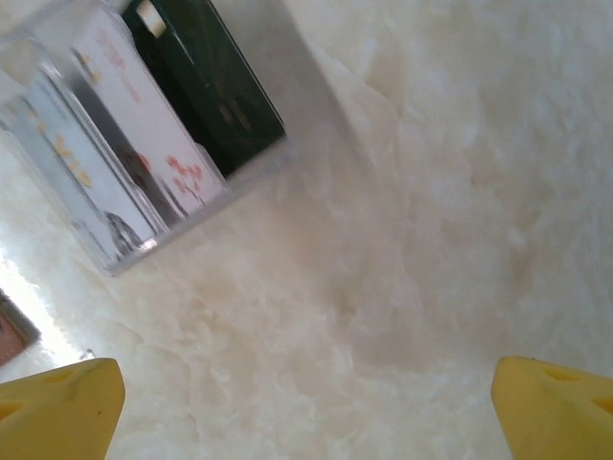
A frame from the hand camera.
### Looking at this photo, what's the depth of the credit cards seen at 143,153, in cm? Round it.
17 cm

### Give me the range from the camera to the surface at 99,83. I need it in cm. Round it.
16 cm

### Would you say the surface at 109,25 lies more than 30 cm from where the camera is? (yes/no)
No

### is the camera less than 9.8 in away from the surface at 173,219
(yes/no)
Yes

